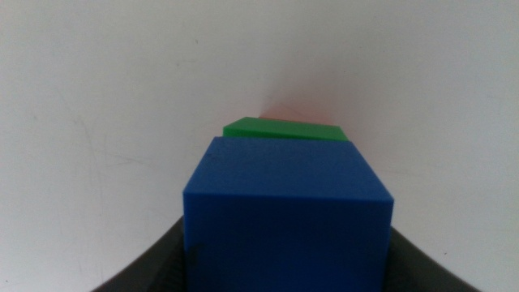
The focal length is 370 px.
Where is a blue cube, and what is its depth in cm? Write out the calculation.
Position in the image: (283, 212)
Endpoints: (184, 214), (391, 214)
Size in the image = 391 - 184 = 207 px
True size ~ 5.2 cm
Depth = focal length * true size / size in the image = 370 * 5.2 / 207 = 9.3 cm
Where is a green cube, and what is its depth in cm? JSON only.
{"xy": [283, 128], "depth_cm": 21.4}
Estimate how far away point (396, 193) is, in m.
0.236
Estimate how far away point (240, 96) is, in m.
0.239
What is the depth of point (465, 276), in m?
0.239
